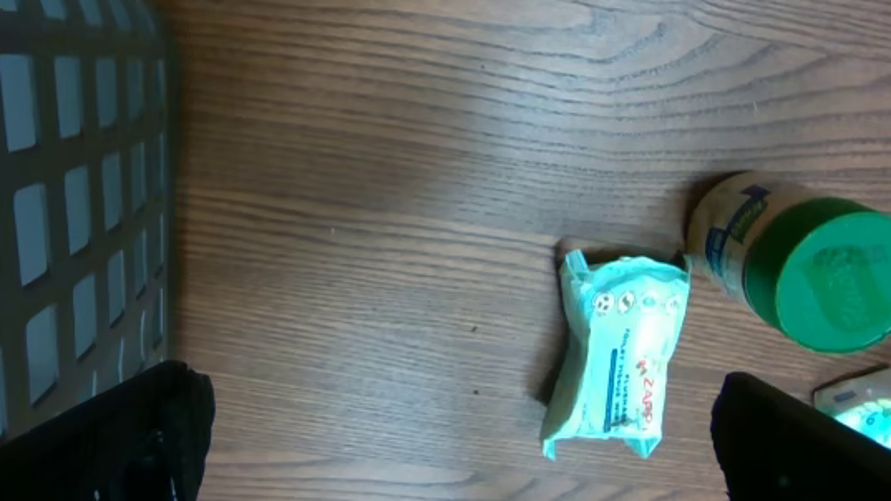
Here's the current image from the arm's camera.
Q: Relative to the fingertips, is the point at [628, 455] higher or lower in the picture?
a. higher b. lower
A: b.
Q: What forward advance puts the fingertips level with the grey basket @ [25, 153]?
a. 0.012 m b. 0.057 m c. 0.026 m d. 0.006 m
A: b.
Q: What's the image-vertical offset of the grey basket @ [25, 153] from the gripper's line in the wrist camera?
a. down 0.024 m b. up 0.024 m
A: b.
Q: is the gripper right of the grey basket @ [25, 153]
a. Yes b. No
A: a.
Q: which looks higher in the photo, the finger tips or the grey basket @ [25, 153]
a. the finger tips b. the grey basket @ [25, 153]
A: b.
